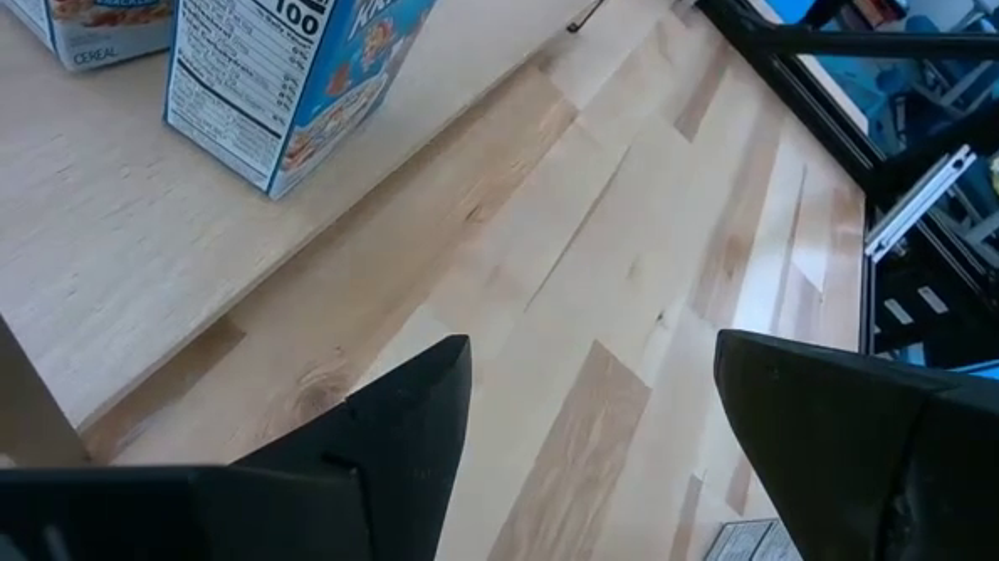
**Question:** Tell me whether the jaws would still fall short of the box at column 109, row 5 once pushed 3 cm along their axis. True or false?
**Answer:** true

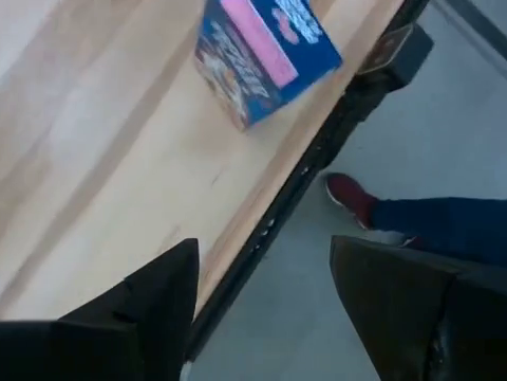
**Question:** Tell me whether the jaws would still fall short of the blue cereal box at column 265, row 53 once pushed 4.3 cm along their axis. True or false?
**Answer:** true

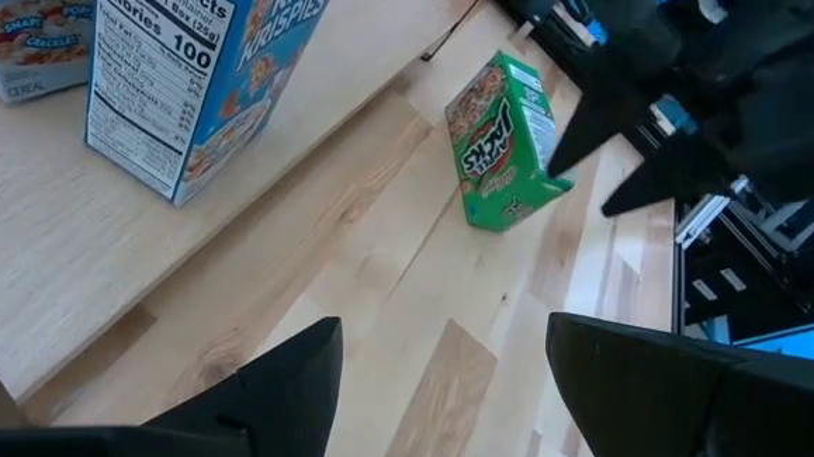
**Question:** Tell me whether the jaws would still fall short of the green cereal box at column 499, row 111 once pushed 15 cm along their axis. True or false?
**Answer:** true

